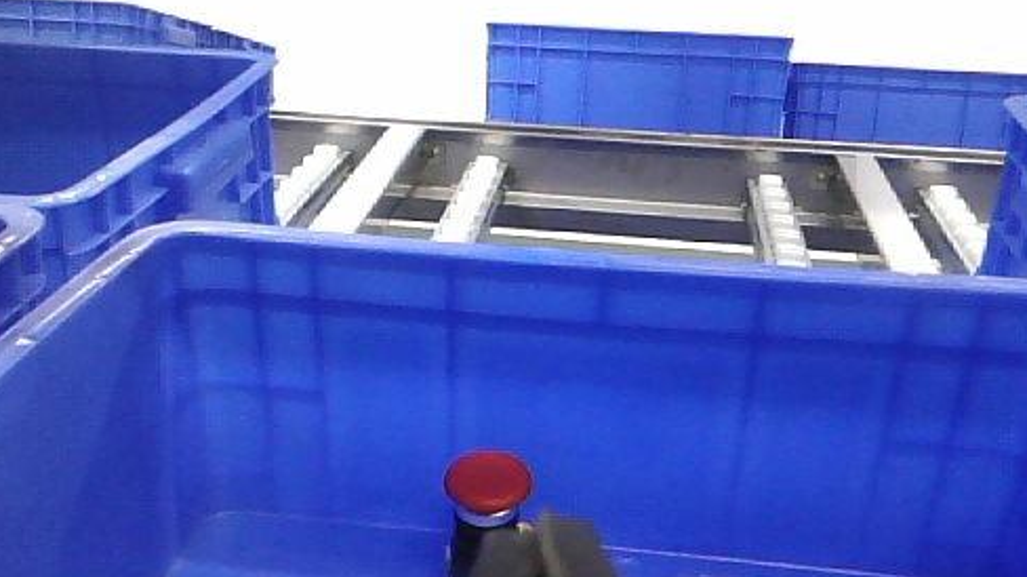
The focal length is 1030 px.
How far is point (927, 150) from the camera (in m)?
1.028
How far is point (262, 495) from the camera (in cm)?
52.4
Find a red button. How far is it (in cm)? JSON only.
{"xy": [487, 481], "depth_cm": 44.1}
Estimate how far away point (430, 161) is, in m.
1.095
